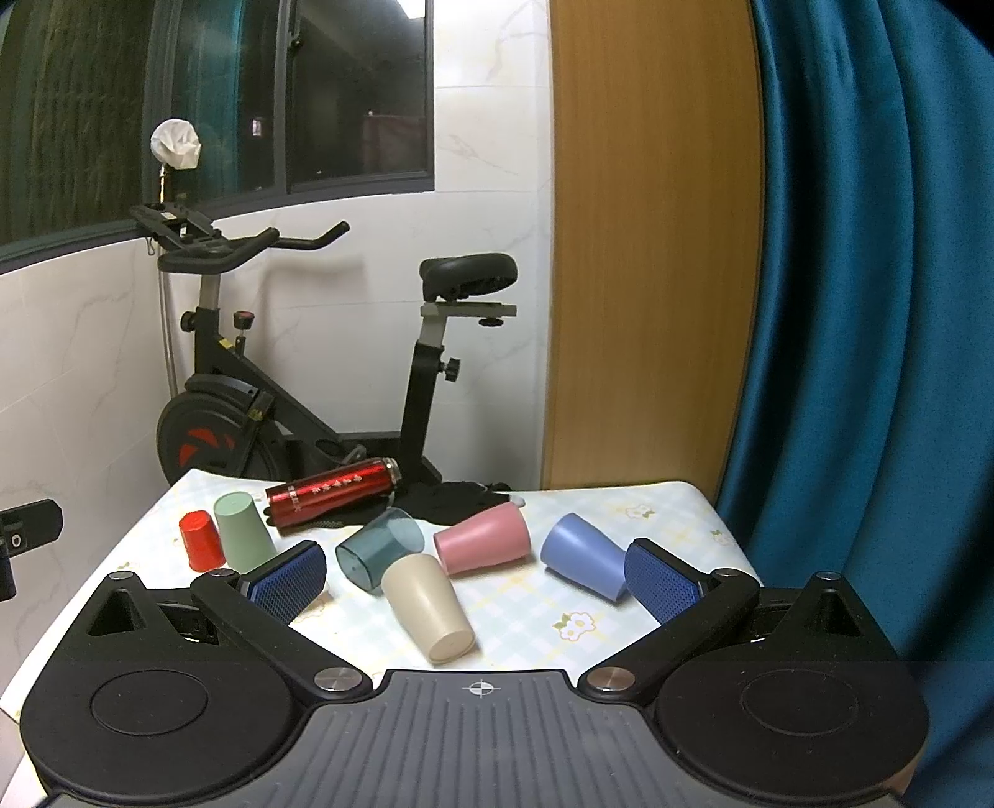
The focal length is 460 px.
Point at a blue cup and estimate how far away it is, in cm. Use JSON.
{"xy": [578, 550], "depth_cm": 48.8}
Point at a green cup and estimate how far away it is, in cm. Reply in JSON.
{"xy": [246, 542], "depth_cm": 47.7}
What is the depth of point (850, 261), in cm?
42.6
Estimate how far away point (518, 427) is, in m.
1.338
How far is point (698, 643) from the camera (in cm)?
6.5
